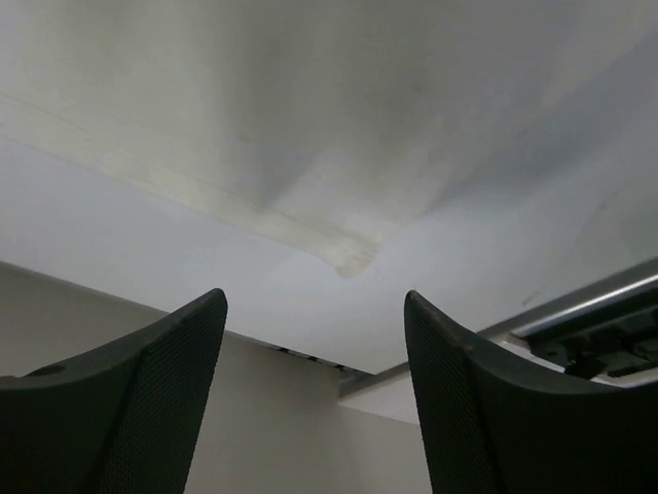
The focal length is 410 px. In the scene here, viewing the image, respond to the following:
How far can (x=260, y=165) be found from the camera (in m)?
0.16

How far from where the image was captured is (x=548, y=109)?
0.13 metres

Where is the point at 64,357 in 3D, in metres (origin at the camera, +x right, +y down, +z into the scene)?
(-0.186, 0.075, 0.280)

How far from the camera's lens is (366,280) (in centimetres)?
21.9

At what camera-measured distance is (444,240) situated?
188 mm

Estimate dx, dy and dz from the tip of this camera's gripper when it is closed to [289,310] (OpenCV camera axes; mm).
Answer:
(-19, 21, 104)

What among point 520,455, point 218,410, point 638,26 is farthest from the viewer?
point 218,410

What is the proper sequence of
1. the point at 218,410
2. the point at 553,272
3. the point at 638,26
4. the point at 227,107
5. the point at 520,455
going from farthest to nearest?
the point at 218,410, the point at 553,272, the point at 227,107, the point at 638,26, the point at 520,455

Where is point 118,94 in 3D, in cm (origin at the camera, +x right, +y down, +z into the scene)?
(-7.1, -5.3, 13.6)

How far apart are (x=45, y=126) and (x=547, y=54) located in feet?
0.56

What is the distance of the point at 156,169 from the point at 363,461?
1.081 ft

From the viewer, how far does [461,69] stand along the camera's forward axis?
0.12m

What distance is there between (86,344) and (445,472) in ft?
0.94

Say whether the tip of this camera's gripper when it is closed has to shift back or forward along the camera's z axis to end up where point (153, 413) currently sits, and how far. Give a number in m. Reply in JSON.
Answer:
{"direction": "back", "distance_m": 0.067}

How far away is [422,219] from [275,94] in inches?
3.25

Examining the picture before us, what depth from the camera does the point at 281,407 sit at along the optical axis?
0.35m

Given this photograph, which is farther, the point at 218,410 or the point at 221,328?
the point at 218,410

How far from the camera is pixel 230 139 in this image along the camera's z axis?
14.9 cm

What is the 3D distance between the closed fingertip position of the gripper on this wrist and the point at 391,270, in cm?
7.2

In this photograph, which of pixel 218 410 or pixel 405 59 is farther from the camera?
pixel 218 410

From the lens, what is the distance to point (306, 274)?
218 mm

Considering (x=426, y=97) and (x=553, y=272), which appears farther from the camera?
(x=553, y=272)

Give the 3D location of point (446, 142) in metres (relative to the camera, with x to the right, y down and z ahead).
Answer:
(0.042, -0.038, 0.143)

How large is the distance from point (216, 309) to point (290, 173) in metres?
0.06

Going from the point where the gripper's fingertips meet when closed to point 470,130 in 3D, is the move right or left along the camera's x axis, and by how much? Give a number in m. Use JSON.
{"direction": "right", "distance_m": 0.054}

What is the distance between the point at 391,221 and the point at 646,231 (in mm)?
111

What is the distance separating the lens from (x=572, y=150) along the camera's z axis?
0.465 ft
